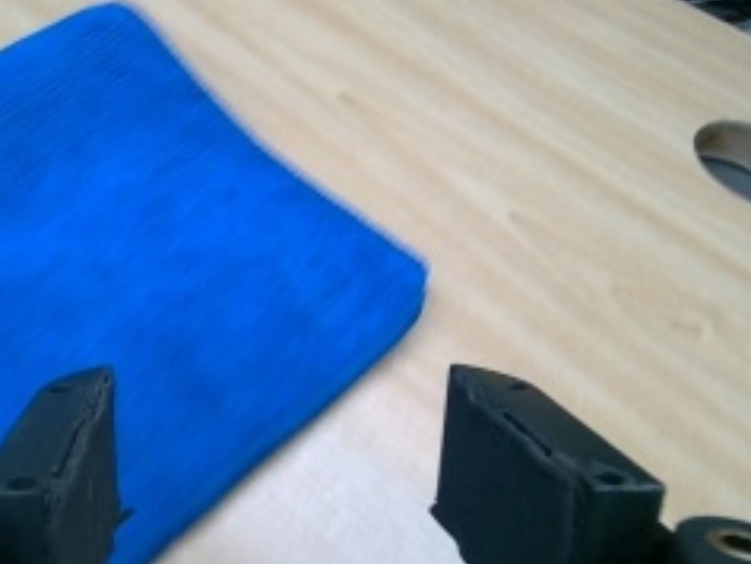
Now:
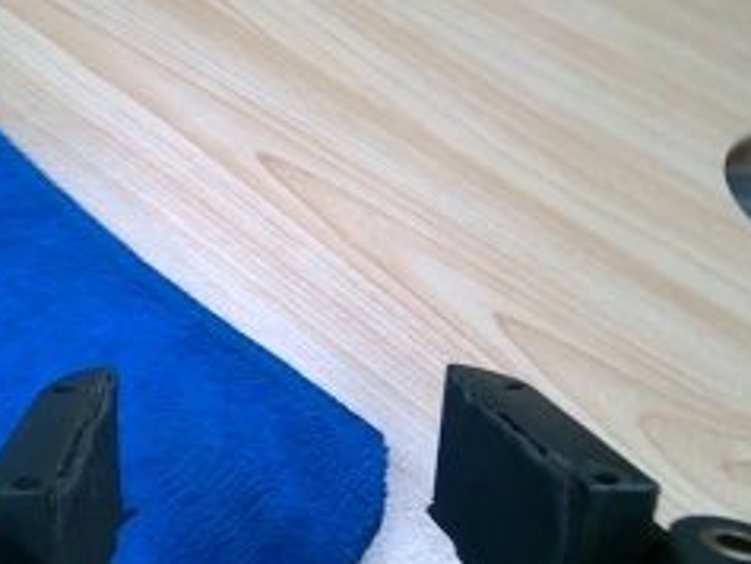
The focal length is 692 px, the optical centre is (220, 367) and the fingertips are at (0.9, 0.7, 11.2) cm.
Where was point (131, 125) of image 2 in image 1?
[245, 65]
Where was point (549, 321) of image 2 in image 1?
[550, 221]
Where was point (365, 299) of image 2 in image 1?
[412, 193]
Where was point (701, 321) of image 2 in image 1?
[665, 235]
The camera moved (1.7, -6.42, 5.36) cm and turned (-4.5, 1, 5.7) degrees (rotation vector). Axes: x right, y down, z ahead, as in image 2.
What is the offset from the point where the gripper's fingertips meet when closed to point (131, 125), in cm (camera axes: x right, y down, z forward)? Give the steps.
In image 1: (245, 65)
Lens distortion: small
With the camera's turn undone = (245, 65) rotated by (4.5, -1, -5.7) degrees = (200, -2)
Disparity in y = -2 − 125 = -127 px
Pixels from centre = -2 − 367 = -369 px
Depth = (focal length × move down − pixels from centre × move ahead) ÷ disparity = (692 × (-6.42) − (-369) × 5.36) ÷ (-127) = (-4442.64 − (-1977.84)) ÷ (-127) = -2464.8 ÷ (-127) = 19.4 cm
Right of the camera = (x − centre x) × depth ÷ focal length = (131 − 220) × 19.4 ÷ 692 = -2.5 cm
Down from the camera = (y − centre y) × depth ÷ focal length = (125 − 367) × 19.4 ÷ 692 = -6.8 cm
From the fingertips = (right, down, depth) − fingertips = (-2.5, -6.8, 19.4) − (0.9, 0.7, 11.2) = (-3.4, -7.5, 8.2) cm
Between the fingers? no
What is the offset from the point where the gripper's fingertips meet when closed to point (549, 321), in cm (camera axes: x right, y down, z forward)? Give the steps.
In image 1: (550, 221)
Lens distortion: small
With the camera's turn undone = (550, 221) rotated by (4.5, -1, -5.7) degrees = (523, 132)
Disparity in y = 132 − 321 = -189 px
Pixels from centre = 132 − 367 = -235 px
Depth = (focal length × move down − pixels from centre × move ahead) ÷ disparity = (692 × (-6.42) − (-235) × 5.36) ÷ (-189) = (-4442.64 − (-1259.6)) ÷ (-189) = -3183.04 ÷ (-189) = 16.8 cm
Right of the camera = (x − centre x) × depth ÷ focal length = (549 − 220) × 16.8 ÷ 692 = 8.0 cm
Down from the camera = (y − centre y) × depth ÷ focal length = (321 − 367) × 16.8 ÷ 692 = -1.1 cm
From the fingertips = (right, down, depth) − fingertips = (8.0, -1.1, 16.8) − (0.9, 0.7, 11.2) = (7.1, -1.8, 5.6) cm
Between the fingers? no
